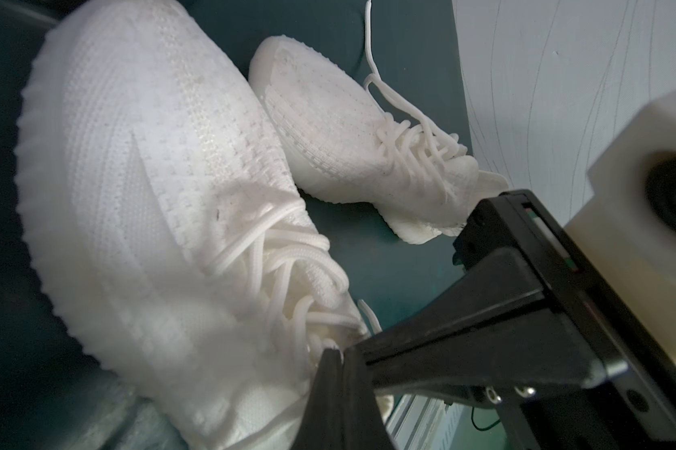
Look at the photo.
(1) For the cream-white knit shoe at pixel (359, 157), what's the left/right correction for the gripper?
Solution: Right by 0.4 in
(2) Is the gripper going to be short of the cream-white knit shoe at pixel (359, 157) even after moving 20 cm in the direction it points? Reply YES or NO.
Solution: NO
